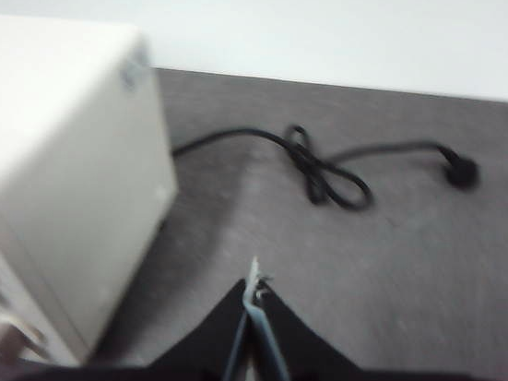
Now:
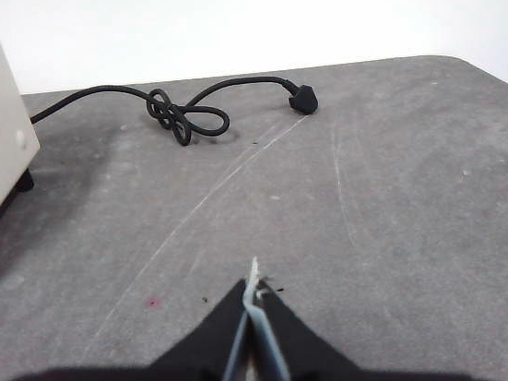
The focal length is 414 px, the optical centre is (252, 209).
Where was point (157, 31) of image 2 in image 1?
[311, 32]
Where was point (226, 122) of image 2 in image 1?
[366, 196]
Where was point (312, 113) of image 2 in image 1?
[467, 187]
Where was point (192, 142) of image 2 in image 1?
[324, 202]
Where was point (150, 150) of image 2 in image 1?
[279, 201]
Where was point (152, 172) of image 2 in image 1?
[277, 239]
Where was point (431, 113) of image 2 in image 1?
out of view
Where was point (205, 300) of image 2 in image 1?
out of view
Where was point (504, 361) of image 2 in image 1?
out of view
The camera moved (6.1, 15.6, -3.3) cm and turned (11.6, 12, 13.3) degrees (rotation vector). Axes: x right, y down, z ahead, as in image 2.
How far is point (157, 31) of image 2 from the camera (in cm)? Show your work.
Match in image 1: (311, 32)
Lens distortion: small
Without the rotation = (311, 32) rotated by (-11.6, -12, -13.3) degrees = (193, 125)
Shift in y = 125 - 31 = 94 px
Pixels from centre = 125 - 209 = -84 px
Depth = (focal length × move down - pixels from centre × move ahead) / shift = (414 × 15.6 - (-84) × (-3.3)) / 94 = (6458.4 - 277.2) / 94 = 6181.2 / 94 = 65.8 cm
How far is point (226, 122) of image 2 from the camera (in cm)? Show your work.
Match in image 1: (366, 196)
Lens distortion: small
Without the rotation = (366, 196) rotated by (-11.6, -12, -13.3) degrees = (281, 264)
Shift in y = 264 - 122 = 142 px
Pixels from centre = 264 - 209 = 55 px
Depth = (focal length × move down - pixels from centre × move ahead) / shift = (414 × 15.6 - 55 × (-3.3)) / 142 = (6458.4 - (-181.5)) / 142 = 6639.9 / 142 = 46.8 cm
